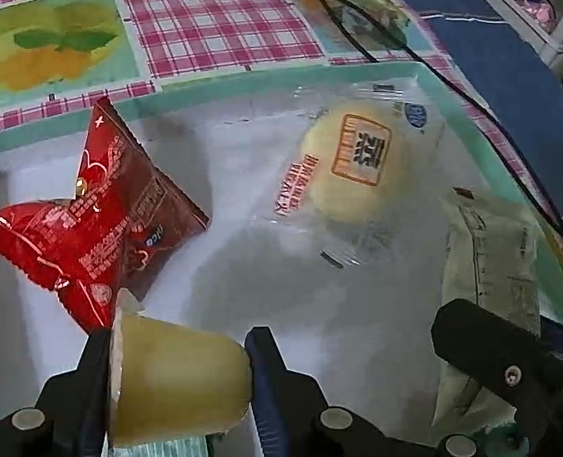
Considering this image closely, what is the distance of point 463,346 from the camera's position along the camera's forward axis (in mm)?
114

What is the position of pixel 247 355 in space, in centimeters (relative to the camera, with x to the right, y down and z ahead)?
(-0.8, 3.3, 10.9)

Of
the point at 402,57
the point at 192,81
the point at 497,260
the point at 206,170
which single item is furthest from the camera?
the point at 402,57

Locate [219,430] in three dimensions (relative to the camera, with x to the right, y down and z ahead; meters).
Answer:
(-0.014, 0.052, 0.101)

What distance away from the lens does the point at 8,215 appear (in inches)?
5.24

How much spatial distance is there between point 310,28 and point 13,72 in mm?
210

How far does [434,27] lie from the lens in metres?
0.355

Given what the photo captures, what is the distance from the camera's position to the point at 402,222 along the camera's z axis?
0.755 feet

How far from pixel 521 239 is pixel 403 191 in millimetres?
65

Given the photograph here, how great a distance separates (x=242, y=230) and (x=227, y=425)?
0.113m

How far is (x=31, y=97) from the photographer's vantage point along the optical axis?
211 mm

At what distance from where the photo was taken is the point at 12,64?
0.714 ft

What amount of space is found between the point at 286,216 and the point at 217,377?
0.123 meters

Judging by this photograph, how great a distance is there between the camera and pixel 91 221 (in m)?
0.136

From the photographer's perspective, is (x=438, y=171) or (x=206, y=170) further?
(x=438, y=171)

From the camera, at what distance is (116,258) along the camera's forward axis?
0.143 meters

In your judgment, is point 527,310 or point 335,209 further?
point 335,209

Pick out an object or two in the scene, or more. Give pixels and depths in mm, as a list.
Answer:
- jelly cup [179, 389]: 92 mm
